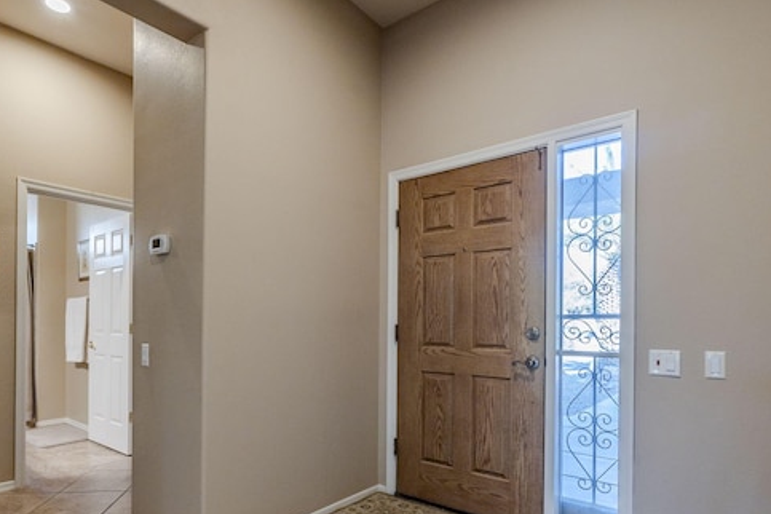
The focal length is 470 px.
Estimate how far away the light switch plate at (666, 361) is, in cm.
217.0
